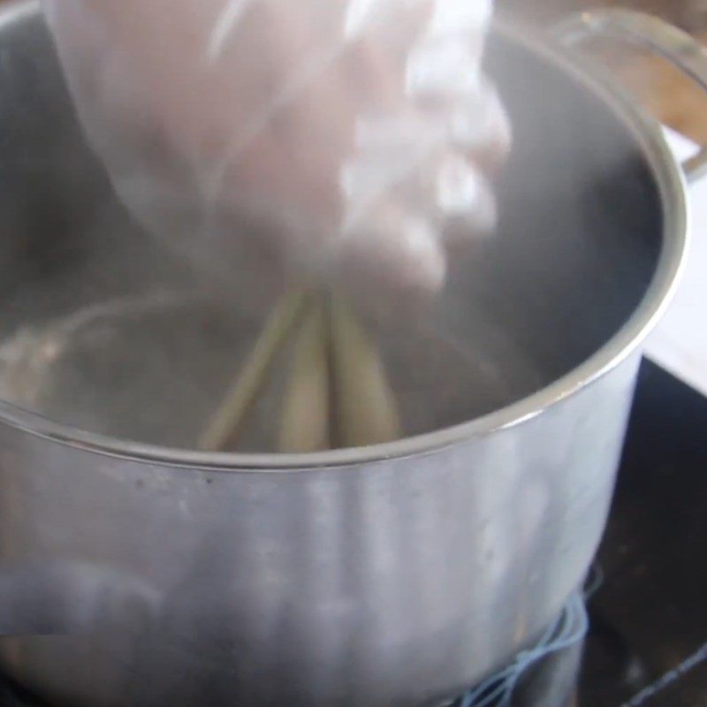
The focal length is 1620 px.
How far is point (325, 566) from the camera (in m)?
0.471
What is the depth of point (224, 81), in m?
0.525
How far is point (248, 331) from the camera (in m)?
0.748
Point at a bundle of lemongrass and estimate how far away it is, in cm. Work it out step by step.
Position in the image: (314, 381)
Opposite edges: (202, 434), (381, 360)
Size in the image = √((381 − 202)² + (434 − 360)²) = 194 px
Actual size ≈ 7.0 cm
Depth = focal length × actual size ÷ size in the image = 1620 × 7.0 ÷ 194 = 58.5 cm
